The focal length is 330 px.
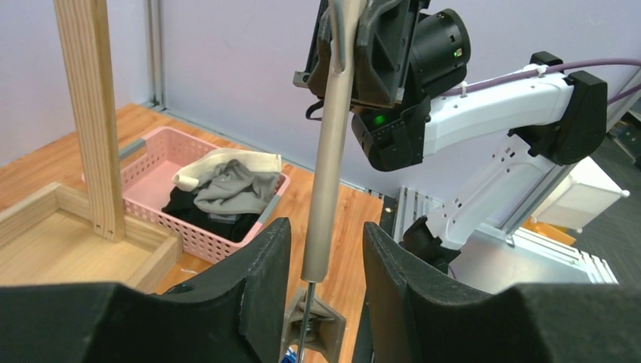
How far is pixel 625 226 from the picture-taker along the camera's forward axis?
2.75 meters

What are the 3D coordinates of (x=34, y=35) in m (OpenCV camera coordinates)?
(-0.507, -0.260, 0.561)

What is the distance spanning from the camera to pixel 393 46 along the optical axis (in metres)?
0.21

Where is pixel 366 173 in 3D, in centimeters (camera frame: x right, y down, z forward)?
(11.0, -3.1, 90.2)

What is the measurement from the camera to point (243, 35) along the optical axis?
2.546 ft

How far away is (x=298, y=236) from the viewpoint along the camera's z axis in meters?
0.66

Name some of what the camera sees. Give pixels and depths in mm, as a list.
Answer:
- pink basket (202, 236): 510 mm
- grey briefs (230, 189): 585 mm
- black briefs (189, 206): 548 mm

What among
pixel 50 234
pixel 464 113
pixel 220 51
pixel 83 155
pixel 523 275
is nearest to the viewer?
pixel 464 113

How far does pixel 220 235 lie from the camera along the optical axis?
0.55 meters

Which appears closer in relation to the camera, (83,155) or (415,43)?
(415,43)

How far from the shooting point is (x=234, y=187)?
0.59 m

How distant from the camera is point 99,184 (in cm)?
45.6

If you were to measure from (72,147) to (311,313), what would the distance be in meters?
0.76

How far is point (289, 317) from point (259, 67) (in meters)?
0.77

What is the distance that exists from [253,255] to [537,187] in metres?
0.84

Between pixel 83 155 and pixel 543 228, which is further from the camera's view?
pixel 543 228

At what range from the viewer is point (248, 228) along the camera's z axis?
22.02 inches

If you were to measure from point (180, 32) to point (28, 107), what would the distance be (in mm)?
370
